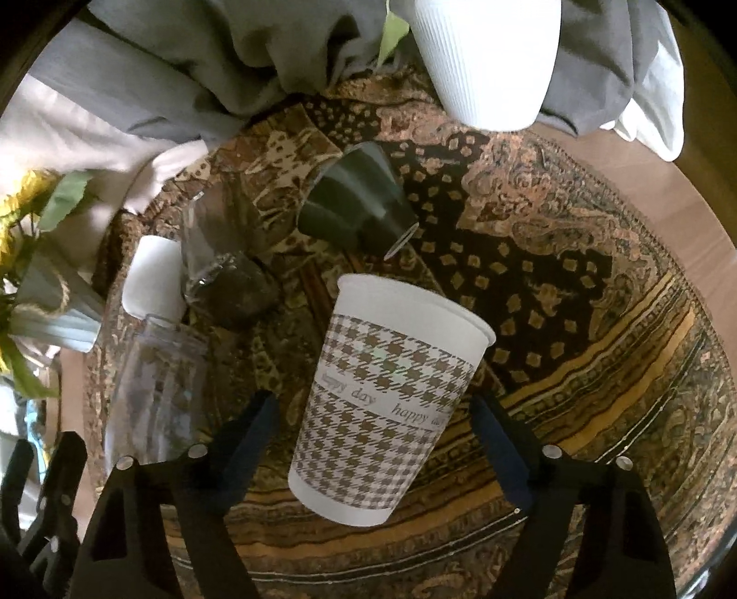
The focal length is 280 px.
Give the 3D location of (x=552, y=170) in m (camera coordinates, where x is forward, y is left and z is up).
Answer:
(0.180, -0.152, 0.122)

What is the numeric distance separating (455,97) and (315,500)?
0.31m

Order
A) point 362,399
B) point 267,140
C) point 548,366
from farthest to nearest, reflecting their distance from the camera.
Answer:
point 267,140 > point 548,366 > point 362,399

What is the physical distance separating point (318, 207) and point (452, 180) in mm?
115

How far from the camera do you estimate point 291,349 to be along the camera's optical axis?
179 mm

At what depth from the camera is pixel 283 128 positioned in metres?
0.29

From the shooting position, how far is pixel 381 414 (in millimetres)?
94

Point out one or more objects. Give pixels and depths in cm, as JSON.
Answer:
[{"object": "round table", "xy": [599, 295], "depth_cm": 13.8}, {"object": "dark green cup", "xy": [354, 202], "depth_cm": 14.9}]

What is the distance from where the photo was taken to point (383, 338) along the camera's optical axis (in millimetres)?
95

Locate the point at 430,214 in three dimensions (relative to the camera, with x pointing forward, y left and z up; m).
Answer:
(0.191, -0.042, 0.073)

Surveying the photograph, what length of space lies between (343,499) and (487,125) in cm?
30.5

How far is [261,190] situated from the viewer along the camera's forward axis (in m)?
0.26

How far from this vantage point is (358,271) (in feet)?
0.62

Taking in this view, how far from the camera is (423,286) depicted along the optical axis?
0.565 ft

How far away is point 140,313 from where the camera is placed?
178mm

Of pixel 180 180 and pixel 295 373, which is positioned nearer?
pixel 295 373

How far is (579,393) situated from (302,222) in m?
0.19
